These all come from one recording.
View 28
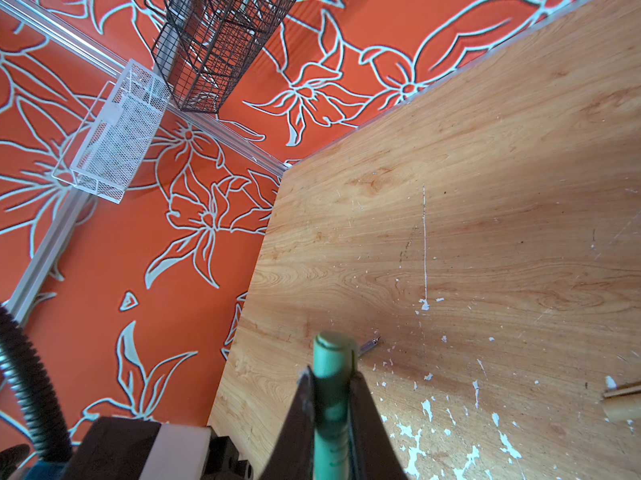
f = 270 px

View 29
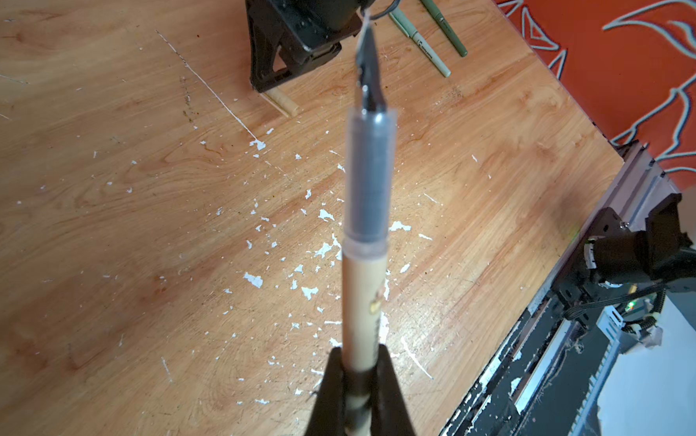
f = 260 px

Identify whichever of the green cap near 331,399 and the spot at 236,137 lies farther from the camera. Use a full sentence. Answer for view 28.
Ranking the green cap near 331,399 and the spot at 236,137 by depth, the farther comes out as the spot at 236,137.
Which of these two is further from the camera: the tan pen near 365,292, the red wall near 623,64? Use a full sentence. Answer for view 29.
Comparing the red wall near 623,64 and the tan pen near 365,292, the more distant object is the red wall.
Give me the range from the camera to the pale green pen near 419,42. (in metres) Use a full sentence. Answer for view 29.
The depth of the pale green pen near 419,42 is 0.409m.
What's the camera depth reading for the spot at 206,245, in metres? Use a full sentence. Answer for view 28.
The spot at 206,245 sits 0.772m from the camera.
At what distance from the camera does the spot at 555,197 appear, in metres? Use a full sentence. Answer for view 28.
The spot at 555,197 appears at a camera distance of 0.267m.
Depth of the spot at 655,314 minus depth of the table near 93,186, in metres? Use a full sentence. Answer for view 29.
The difference in camera distance, the spot at 655,314 minus the table near 93,186, is 0.131m.
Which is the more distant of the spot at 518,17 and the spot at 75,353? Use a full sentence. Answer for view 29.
Of the spot at 518,17 and the spot at 75,353, the more distant from the viewpoint is the spot at 518,17.
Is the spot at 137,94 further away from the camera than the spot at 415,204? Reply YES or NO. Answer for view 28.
YES
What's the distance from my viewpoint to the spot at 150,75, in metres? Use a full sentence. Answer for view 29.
The spot at 150,75 appears at a camera distance of 0.293m.
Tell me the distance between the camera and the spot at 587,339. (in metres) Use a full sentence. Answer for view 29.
The spot at 587,339 sits 0.351m from the camera.
